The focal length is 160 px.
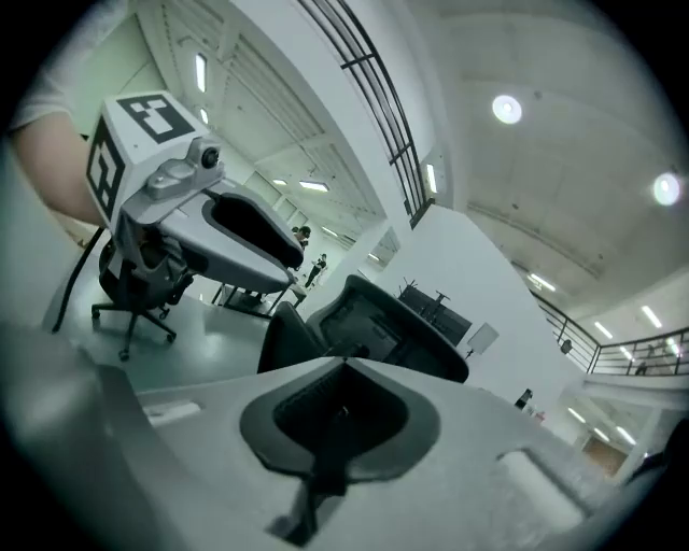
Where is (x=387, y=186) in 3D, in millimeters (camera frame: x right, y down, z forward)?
(587, -1291, 2170)

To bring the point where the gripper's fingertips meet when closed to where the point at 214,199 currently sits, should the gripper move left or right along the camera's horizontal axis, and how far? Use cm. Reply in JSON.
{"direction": "left", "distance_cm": 10.3}

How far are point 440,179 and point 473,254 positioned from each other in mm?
3864

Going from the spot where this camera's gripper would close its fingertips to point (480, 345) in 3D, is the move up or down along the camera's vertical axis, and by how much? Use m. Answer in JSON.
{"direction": "down", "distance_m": 0.869}

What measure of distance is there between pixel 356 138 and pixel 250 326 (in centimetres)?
246.4

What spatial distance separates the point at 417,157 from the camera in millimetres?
2386

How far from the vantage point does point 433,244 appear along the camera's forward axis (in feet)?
9.316

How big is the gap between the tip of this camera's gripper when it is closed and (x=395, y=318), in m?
0.147

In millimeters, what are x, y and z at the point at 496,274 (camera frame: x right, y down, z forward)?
(2445, 2, 2092)

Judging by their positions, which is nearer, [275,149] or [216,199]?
[216,199]

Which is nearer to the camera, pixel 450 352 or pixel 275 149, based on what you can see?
pixel 450 352

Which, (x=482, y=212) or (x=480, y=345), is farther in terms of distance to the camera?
(x=482, y=212)

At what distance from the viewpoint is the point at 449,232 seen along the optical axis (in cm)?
275.4

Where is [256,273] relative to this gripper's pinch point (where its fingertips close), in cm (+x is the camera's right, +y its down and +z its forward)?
(-5.3, -5.4, -0.6)

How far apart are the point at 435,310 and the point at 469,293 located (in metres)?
0.713

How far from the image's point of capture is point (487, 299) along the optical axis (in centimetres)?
205.2

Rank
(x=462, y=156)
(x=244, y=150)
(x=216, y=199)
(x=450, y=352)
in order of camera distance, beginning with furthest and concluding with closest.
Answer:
(x=244, y=150) > (x=462, y=156) > (x=450, y=352) > (x=216, y=199)

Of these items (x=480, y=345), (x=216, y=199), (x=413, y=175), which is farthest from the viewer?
(x=413, y=175)

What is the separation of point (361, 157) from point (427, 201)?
234.6 centimetres

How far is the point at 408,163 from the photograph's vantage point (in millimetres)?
2395

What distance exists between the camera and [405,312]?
22.1cm

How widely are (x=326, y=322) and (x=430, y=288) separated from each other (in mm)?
2697

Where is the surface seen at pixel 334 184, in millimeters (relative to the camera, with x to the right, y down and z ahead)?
(-266, -1912, 3170)

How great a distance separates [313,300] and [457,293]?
2.345 meters

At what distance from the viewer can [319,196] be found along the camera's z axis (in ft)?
13.832

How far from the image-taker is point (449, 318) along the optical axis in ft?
6.687

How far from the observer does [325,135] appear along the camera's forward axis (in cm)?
178.7
